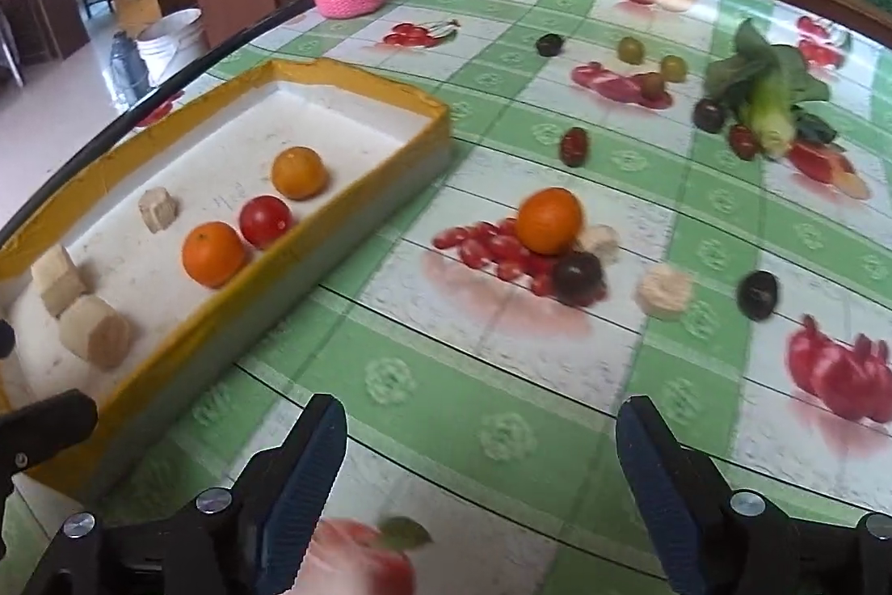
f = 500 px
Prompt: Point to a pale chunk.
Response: (664, 290)

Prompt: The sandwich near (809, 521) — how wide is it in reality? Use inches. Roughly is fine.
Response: Not visible.

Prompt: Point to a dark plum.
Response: (578, 276)

